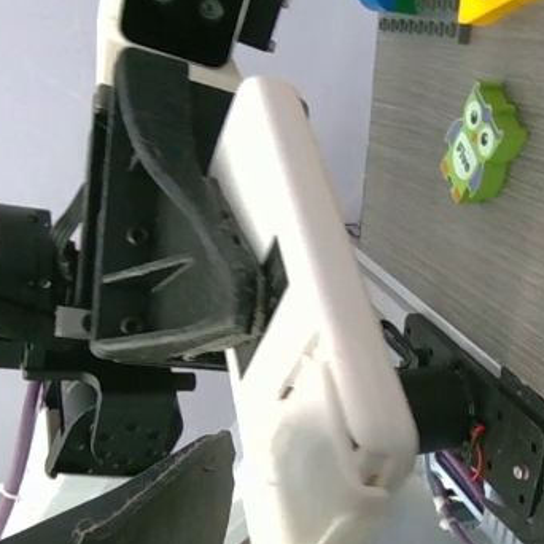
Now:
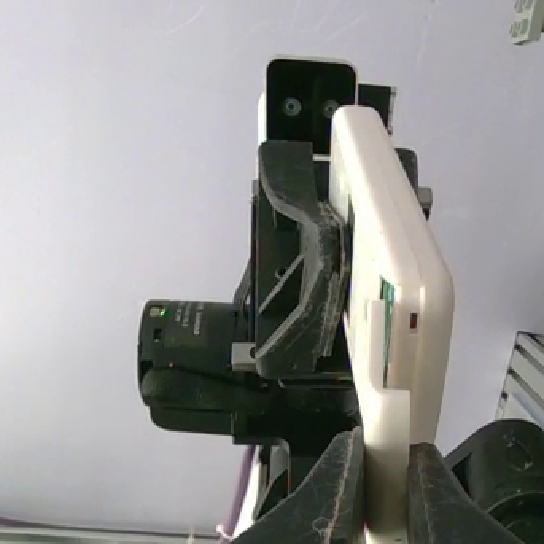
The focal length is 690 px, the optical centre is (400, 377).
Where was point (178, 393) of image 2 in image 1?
moved
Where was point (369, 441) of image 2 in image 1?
moved
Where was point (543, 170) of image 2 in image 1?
[321, 45]
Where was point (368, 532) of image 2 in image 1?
moved
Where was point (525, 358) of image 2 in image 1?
hidden
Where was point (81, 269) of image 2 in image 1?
out of view
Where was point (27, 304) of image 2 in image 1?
out of view
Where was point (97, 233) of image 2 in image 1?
out of view
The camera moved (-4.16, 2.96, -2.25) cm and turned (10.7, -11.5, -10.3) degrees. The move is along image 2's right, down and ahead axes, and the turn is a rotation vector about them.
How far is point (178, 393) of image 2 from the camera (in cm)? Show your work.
Same point in image 1: it moved, so can't triangulate
Depth by eye ~ 35.3 cm
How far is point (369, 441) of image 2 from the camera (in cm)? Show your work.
Same point in image 1: it moved, so can't triangulate
Depth by eye ~ 13.0 cm
